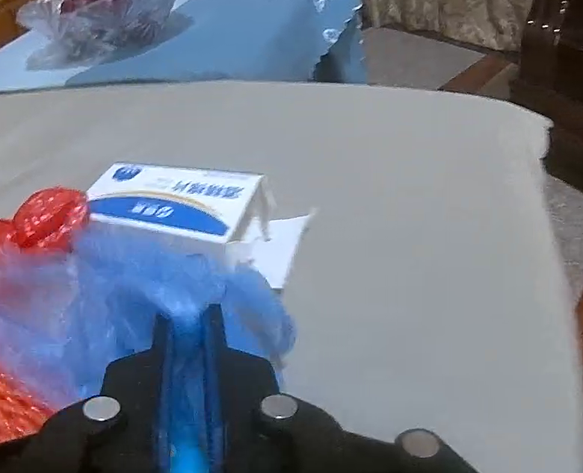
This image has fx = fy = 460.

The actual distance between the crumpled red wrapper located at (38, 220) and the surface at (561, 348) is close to 279 mm.
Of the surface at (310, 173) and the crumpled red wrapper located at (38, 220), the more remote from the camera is the surface at (310, 173).
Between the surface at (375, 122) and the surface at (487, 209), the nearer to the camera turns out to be the surface at (487, 209).
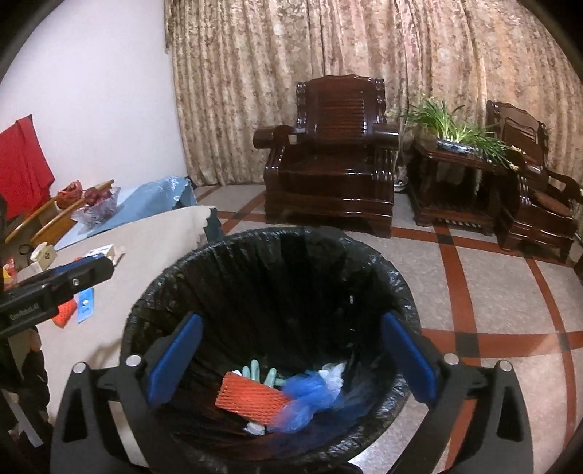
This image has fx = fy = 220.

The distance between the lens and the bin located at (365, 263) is 271 mm.
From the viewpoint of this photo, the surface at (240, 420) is 314 mm away.
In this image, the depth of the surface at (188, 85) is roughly 1845 mm.
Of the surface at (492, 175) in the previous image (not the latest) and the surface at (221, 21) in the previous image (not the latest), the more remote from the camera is the surface at (221, 21) in the previous image (not the latest).
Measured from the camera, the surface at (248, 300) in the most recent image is 374 mm away.
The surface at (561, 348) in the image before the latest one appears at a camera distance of 193 mm.
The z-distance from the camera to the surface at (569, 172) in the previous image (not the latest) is 1099 mm.
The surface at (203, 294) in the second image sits 331 mm from the camera.
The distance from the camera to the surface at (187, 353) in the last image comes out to 88 mm.
